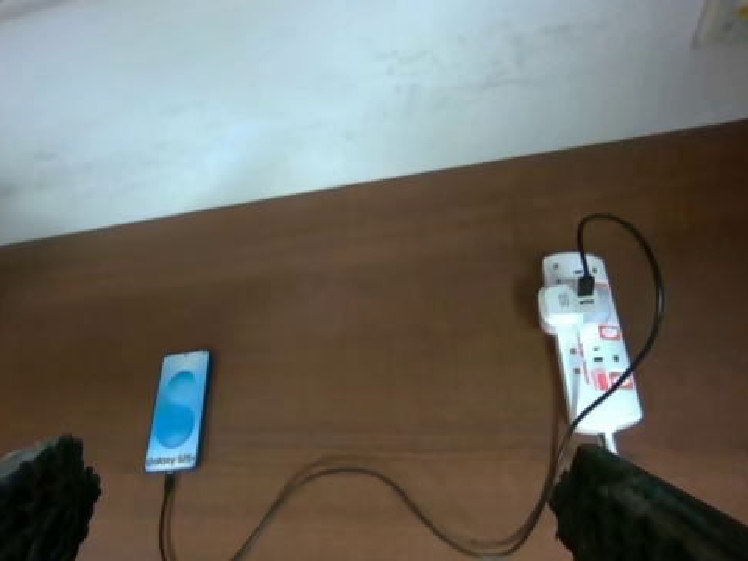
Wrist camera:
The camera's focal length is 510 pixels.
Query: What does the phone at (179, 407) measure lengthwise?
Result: 15.6 cm
